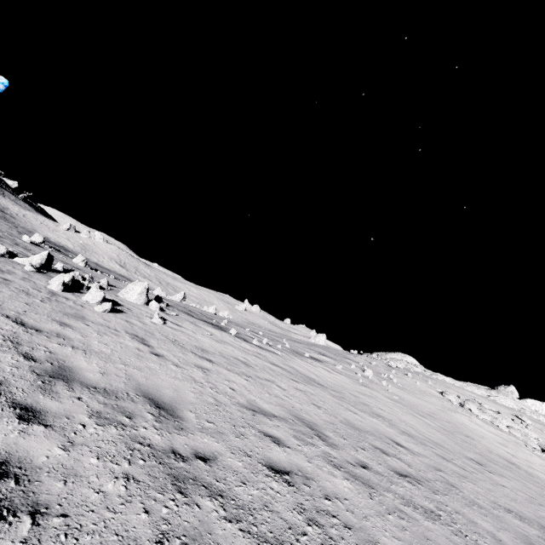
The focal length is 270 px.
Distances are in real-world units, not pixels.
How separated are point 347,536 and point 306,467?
1.38 m

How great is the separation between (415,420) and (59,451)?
15.8 m

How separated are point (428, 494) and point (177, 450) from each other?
6153 millimetres

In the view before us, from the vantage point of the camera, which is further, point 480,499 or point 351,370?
point 351,370

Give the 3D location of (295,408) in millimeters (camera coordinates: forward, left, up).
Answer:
(8094, -696, -4034)

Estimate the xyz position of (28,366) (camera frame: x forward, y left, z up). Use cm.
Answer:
(440, 394, -152)

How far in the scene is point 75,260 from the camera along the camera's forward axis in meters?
30.7

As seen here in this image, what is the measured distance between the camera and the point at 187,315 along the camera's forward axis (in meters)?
16.5

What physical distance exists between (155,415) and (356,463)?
4.64 m

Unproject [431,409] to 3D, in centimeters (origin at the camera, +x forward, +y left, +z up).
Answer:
(1833, -1068, -919)

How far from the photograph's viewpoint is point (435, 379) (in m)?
31.2

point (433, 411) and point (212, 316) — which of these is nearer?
point (433, 411)

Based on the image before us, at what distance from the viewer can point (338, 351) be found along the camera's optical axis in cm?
2828

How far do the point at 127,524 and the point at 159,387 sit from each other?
3274 mm

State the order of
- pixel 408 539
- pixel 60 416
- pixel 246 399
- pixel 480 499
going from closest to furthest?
pixel 60 416 → pixel 408 539 → pixel 246 399 → pixel 480 499

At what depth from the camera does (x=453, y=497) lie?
6.83 meters

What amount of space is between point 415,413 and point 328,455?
12.2 meters

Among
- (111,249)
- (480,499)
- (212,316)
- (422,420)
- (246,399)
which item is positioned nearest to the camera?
(246,399)

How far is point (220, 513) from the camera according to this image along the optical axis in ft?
10.3

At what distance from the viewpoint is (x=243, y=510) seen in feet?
11.0

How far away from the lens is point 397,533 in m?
4.27

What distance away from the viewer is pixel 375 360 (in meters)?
29.6

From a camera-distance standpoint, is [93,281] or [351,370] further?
[351,370]
